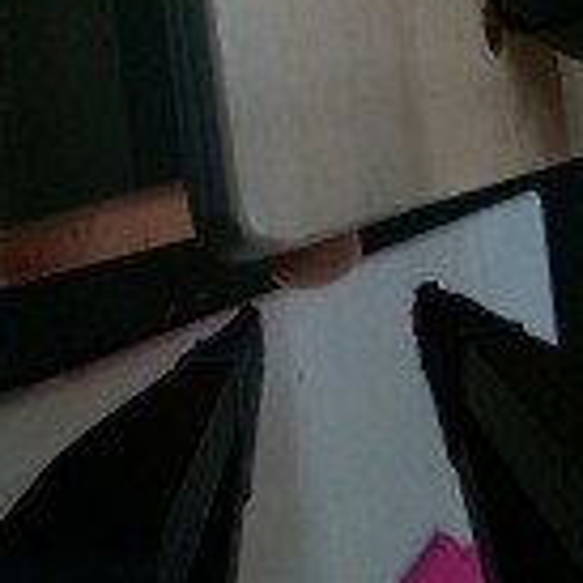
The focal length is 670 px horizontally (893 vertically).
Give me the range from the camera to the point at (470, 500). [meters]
The depth is 0.120 m.
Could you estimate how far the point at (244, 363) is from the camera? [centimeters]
Looks like 12.1 cm.
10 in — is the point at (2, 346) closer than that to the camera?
Yes.
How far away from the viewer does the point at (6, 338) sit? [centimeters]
About 16.7 cm.
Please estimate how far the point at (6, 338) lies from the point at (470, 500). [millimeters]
113 mm
